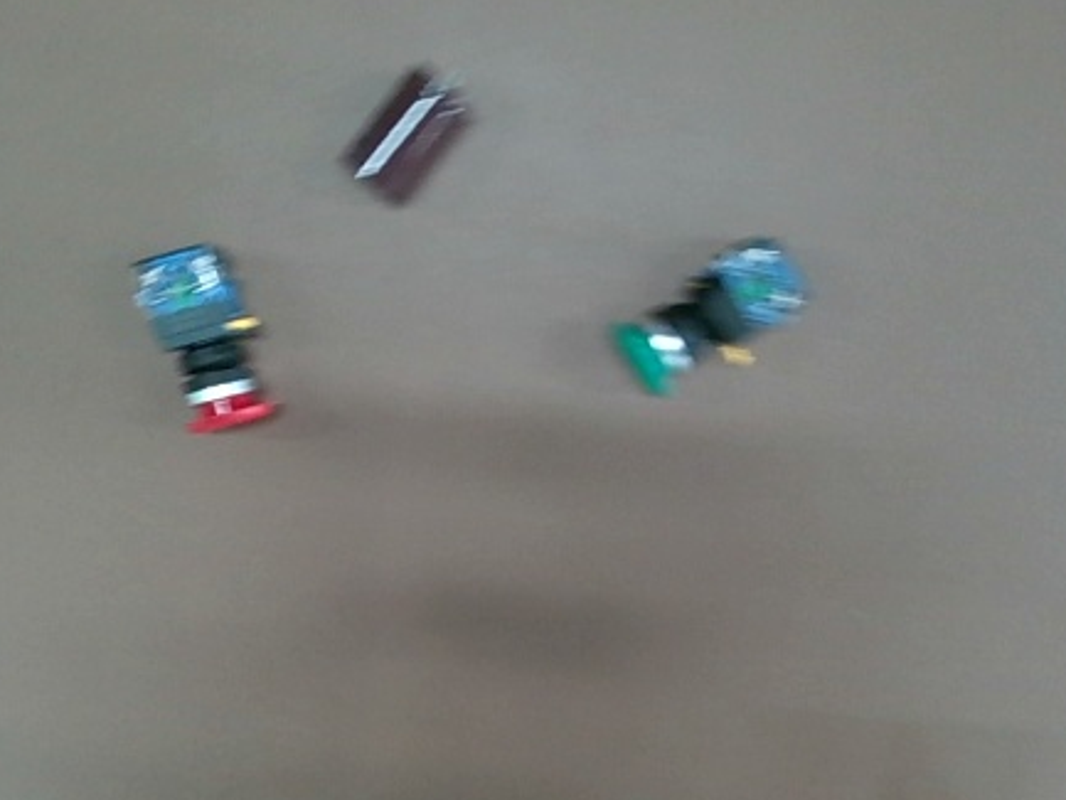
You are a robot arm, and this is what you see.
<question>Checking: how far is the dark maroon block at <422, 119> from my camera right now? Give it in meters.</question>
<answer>0.397m</answer>
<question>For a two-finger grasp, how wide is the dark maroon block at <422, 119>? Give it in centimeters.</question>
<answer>3.2cm</answer>
